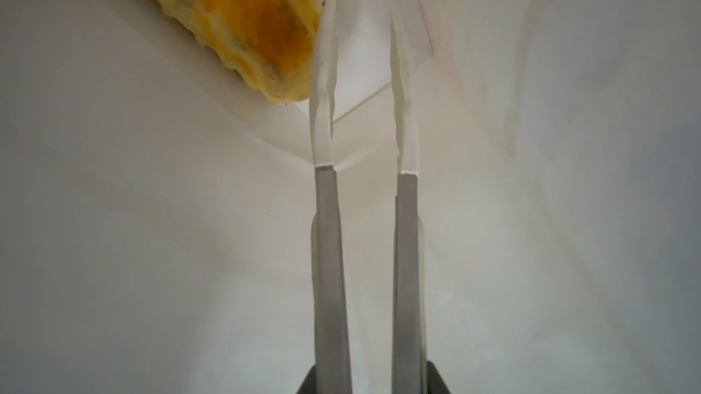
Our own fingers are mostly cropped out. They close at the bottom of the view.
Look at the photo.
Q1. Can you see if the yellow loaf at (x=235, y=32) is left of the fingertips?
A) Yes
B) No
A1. A)

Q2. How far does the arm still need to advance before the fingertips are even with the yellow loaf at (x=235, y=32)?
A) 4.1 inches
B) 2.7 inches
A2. A)

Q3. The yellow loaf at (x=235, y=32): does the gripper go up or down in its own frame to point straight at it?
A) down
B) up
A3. B)

